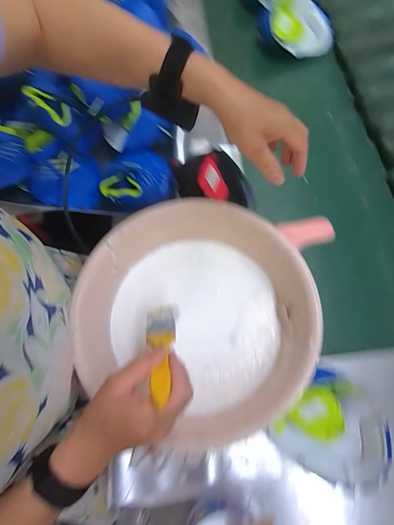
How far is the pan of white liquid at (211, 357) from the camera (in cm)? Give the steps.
Opposite edges: (70, 325), (323, 325)
Physical span across the line of sight ≈ 36.0 cm
Span in pixels = 323 - 70 = 253 px
Focal length ≈ 300 px
Distance = focal length · physical span / span in pixels = 300 · 36.0 / 253 = 42.7 cm
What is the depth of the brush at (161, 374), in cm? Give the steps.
Opposite edges: (160, 307), (160, 411)
Physical span across the line of sight ≈ 11.6 cm
Span in pixels = 411 - 307 = 104 px
Distance = focal length · physical span / span in pixels = 300 · 11.6 / 104 = 33.5 cm
